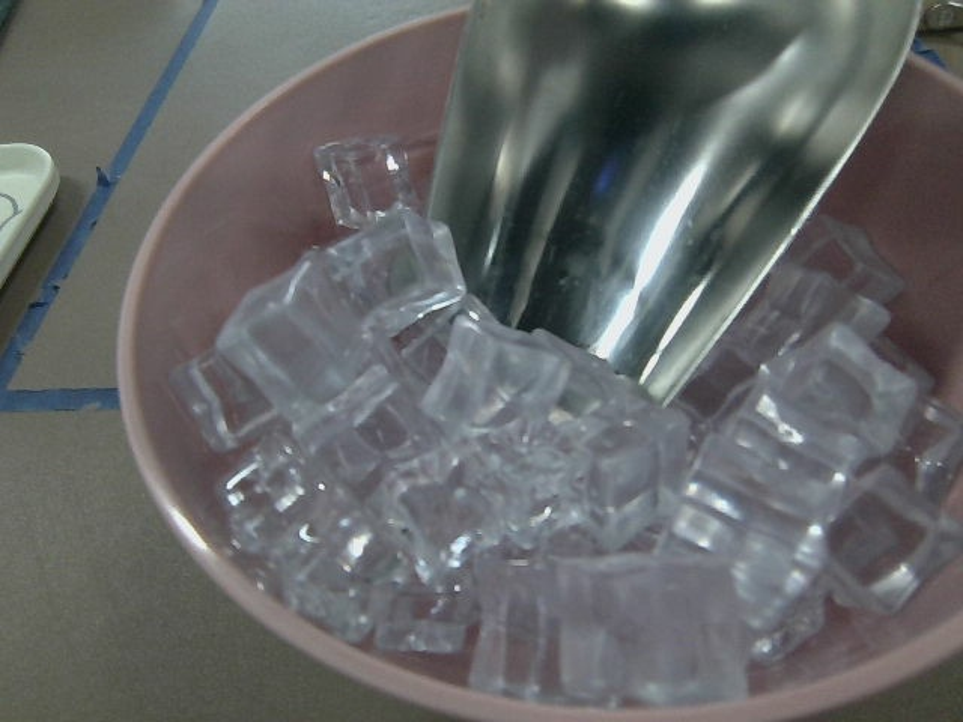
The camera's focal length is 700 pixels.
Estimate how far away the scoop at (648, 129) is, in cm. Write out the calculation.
Real size ~ 8.5 cm
Edges: (464, 34), (809, 213)
Size in the image = sqrt((809 - 464)**2 + (213 - 34)**2) = 389 px
Distance from the camera = focal length * real size / size in the image = 700 * 8.5 / 389 = 15.3 cm
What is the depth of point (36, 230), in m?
0.33
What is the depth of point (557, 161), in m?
0.14
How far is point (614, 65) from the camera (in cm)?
14.9
